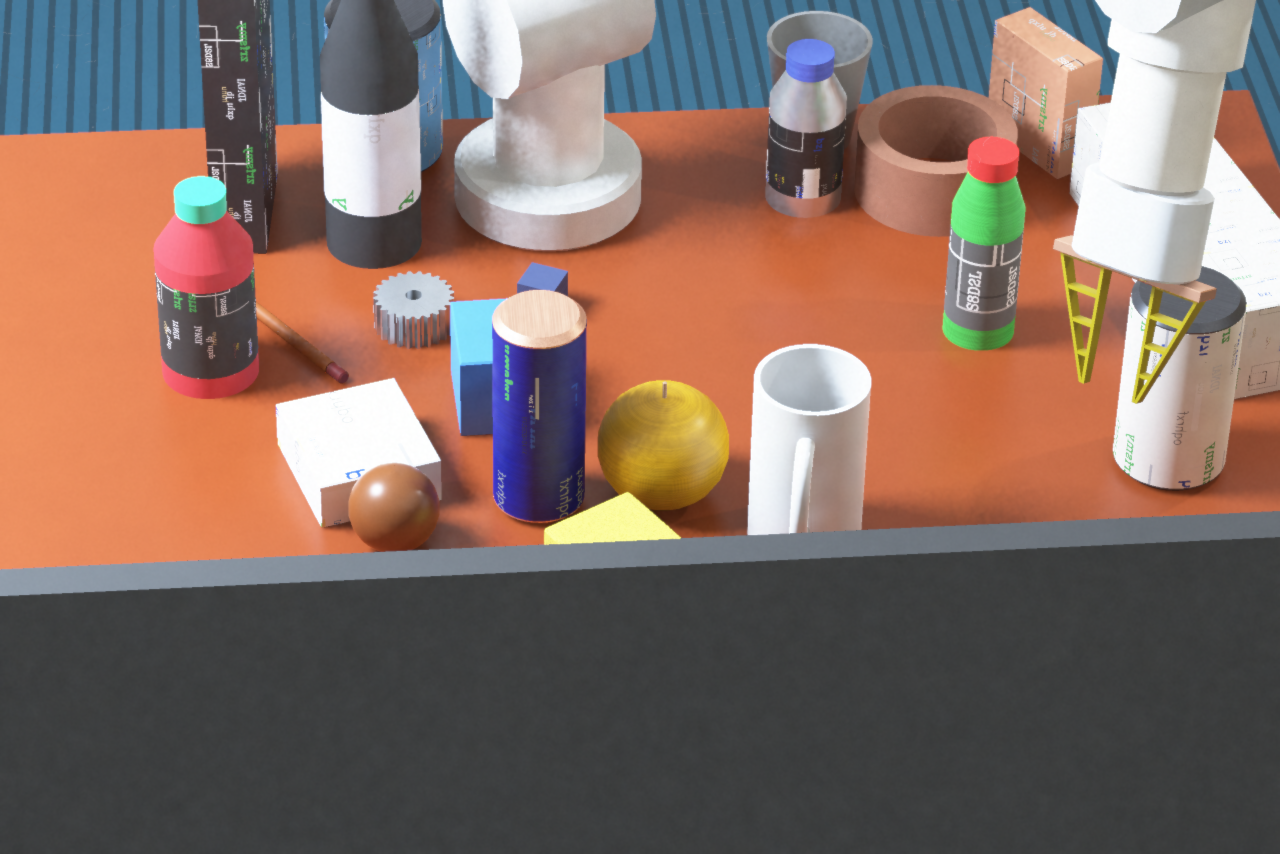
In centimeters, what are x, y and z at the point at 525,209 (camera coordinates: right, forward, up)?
(-7.2, 248.3, 13.6)

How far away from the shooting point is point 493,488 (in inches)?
90.54

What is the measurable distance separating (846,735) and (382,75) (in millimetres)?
599

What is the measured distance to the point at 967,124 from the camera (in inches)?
101.17

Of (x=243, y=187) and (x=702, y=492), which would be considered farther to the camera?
(x=243, y=187)

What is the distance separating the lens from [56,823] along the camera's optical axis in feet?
6.539

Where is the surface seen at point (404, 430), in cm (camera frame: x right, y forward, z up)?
(-13.7, 230.8, -0.2)

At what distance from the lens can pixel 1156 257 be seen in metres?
2.026

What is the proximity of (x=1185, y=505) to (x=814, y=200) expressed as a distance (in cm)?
35.4

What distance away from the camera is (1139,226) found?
2.026 m

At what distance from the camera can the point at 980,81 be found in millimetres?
4304

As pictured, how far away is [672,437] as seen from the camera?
2257mm

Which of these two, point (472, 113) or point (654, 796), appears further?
point (472, 113)

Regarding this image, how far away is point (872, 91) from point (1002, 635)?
7.735ft

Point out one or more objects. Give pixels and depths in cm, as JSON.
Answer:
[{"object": "pen", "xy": [301, 344], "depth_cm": 241.0}, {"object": "gear", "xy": [413, 310], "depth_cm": 241.4}]

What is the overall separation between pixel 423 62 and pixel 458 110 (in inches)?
68.09

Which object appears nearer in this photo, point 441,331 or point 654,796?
point 654,796

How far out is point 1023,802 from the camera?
2.047 metres
